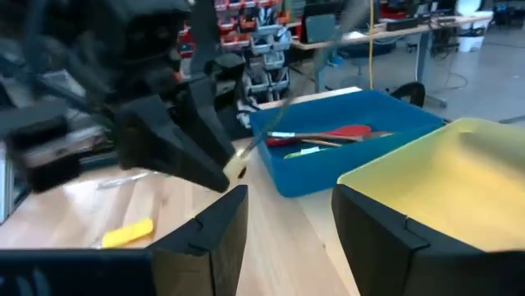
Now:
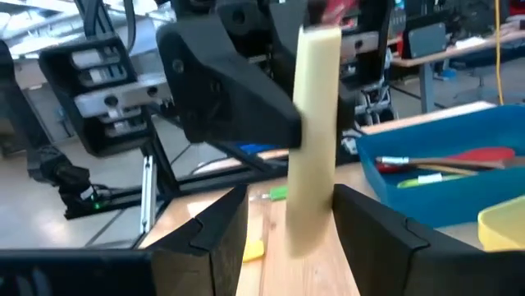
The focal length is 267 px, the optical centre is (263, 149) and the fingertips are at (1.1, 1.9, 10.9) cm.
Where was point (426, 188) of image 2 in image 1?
[304, 158]
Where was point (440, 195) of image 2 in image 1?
[315, 163]
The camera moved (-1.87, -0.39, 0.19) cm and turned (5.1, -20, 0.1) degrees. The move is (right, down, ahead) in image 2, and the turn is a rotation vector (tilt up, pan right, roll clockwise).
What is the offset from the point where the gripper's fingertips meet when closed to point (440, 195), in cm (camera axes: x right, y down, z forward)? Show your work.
In image 1: (315, 163)
Lens distortion: small, but there's too little parallax to triangulate reliably
Depth ≈ 29.6 cm
Right of the camera ≈ 19.9 cm
Down from the camera ≈ 5.1 cm
From the fingertips = (right, down, depth) - fingertips = (19.9, 5.1, 29.6) - (1.1, 1.9, 10.9) = (18.8, 3.2, 18.7) cm
If I closed now, would that point be between the fingertips? no
